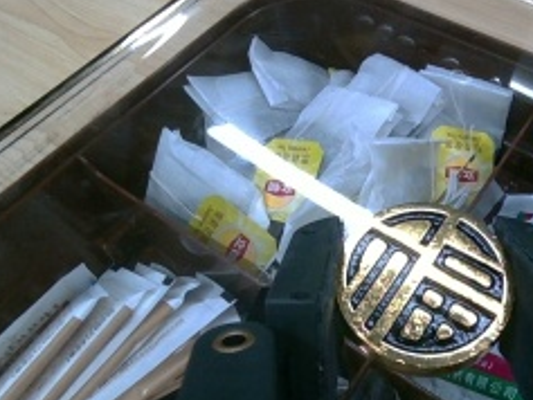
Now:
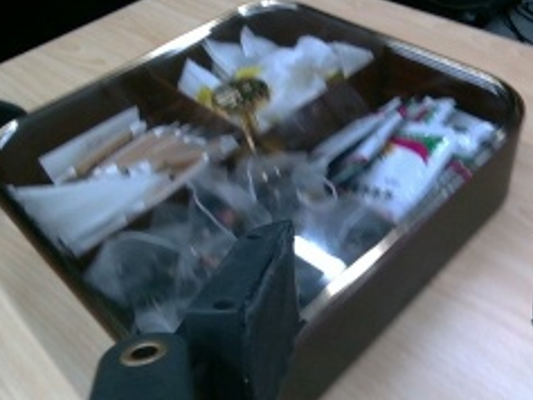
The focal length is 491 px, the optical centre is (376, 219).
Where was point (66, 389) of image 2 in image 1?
out of view
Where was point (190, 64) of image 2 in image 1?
[167, 137]
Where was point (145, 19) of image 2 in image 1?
out of view
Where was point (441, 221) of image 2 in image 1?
out of view
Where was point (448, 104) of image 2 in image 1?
out of view
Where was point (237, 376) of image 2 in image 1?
on the gripper
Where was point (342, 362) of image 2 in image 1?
out of view
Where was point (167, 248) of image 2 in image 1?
out of view
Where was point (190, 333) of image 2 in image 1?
on the gripper
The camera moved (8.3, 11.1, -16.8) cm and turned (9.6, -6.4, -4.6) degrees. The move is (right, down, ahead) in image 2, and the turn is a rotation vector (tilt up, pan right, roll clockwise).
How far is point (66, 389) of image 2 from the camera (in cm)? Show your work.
In image 1: out of view, so can't triangulate
Depth ≈ 25.3 cm
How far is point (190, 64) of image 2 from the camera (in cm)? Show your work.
In image 1: (167, 137)
Lens distortion: small
Without the rotation = (167, 137) rotated by (-9.6, 6.4, 4.6) degrees = (235, 208)
Disparity in y = 208 − 64 = 144 px
Pixels from centre = 208 − 219 = -11 px
Depth = (focal length × move down − pixels from centre × move ahead) / disparity = (491 × 11.1 − (-11) × (-16.8)) / 144 = (5450.1 − 184.8) / 144 = 5265.3 / 144 = 36.6 cm
